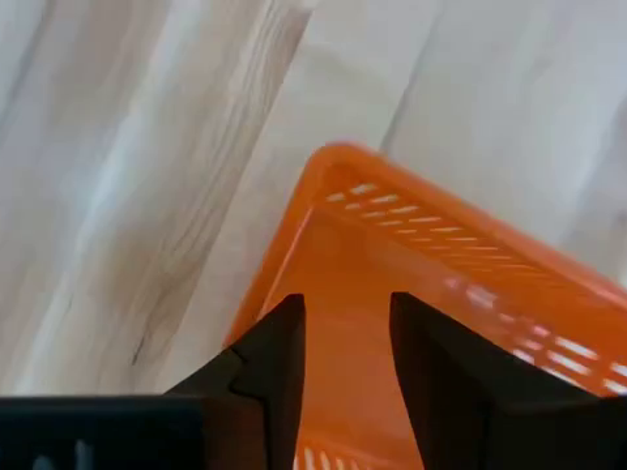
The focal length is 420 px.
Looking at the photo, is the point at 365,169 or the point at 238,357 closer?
the point at 238,357

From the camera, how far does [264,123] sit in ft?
0.480

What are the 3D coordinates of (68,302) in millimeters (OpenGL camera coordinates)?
(-83, -23, -141)

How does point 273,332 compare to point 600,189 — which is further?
point 600,189

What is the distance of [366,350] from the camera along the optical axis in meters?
0.158

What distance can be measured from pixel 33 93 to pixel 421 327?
0.446ft

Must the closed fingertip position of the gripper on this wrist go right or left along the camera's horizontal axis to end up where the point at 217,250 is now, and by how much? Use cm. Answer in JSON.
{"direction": "left", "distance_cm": 4.2}

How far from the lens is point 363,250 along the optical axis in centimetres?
15.2

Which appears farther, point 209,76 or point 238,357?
point 209,76

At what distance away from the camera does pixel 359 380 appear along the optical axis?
0.159m

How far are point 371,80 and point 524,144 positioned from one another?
6.6 cm

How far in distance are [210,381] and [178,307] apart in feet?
0.301

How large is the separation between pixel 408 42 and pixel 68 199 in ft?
0.423

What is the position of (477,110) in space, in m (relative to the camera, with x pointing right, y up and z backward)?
(0.062, 0.047, -0.160)

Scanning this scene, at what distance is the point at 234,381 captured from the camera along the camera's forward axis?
0.062 metres

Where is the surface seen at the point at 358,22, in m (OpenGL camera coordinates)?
(0.016, 0.074, -0.148)

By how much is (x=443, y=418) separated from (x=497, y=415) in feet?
0.063

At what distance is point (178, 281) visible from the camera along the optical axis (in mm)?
147

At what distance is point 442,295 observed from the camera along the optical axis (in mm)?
159

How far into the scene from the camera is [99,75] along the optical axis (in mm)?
135

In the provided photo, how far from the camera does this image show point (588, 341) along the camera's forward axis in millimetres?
164

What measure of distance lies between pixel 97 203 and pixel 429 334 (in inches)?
4.51

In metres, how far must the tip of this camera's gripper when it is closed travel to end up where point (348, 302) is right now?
0.045

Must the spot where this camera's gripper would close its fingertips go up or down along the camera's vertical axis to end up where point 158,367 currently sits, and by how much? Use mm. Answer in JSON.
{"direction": "down", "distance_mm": 27}

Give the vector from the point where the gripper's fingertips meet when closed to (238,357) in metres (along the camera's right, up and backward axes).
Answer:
(-0.021, 0.000, 0.039)
